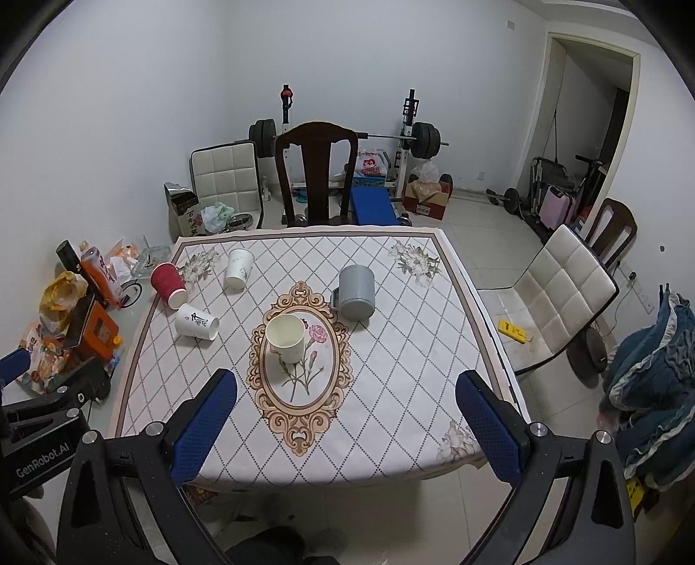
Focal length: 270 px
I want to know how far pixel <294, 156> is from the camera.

It's about 2156 millimetres away.

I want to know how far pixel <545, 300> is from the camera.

It's about 911 millimetres away.

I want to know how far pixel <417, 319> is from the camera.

It's about 612 millimetres away.

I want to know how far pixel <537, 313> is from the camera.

It's about 953 millimetres away.

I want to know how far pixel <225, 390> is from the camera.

It's about 103 millimetres away.

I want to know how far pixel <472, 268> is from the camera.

It's about 1830 millimetres away.

